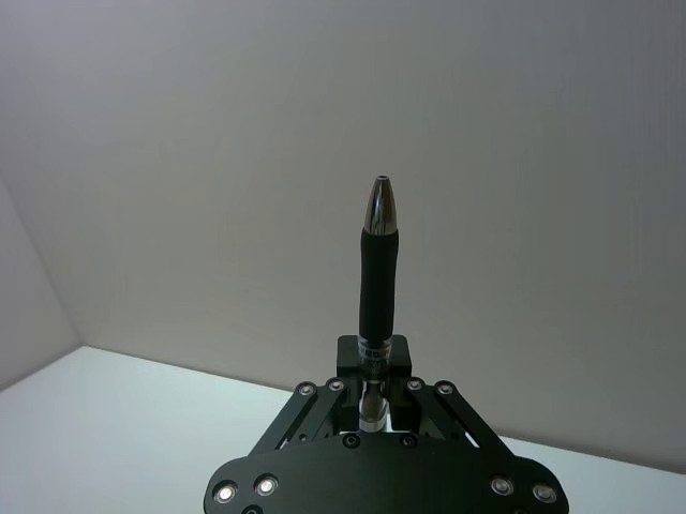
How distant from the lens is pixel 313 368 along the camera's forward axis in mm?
503

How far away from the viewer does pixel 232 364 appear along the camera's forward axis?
1.931ft

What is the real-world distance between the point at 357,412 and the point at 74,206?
64.6 centimetres

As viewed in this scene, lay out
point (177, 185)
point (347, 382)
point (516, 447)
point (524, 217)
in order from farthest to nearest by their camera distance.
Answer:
point (177, 185) → point (516, 447) → point (524, 217) → point (347, 382)

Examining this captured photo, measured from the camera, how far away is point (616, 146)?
0.854 ft

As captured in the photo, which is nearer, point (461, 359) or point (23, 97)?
point (461, 359)

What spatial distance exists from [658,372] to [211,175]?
43.7 cm

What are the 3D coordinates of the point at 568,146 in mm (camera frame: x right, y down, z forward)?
(146, -73, 274)

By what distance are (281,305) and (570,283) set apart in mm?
301

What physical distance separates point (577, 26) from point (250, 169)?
29.7 centimetres

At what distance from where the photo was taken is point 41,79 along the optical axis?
53.6 cm

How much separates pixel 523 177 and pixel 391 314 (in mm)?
201

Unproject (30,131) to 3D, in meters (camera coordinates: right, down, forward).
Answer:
(-0.455, -0.182, 0.603)

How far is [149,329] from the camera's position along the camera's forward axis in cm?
66.9

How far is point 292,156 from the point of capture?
39.2 centimetres

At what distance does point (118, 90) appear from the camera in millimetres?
473

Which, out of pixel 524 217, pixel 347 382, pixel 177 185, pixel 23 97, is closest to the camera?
pixel 347 382

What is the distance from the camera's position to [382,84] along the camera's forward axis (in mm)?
321

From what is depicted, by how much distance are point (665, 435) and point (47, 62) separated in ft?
2.444

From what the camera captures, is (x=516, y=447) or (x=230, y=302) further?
(x=230, y=302)

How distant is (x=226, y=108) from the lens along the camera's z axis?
1.335 feet

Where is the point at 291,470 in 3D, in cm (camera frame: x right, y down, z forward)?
(-1.4, 5.4, 10.5)

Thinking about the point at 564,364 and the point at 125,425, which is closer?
the point at 564,364
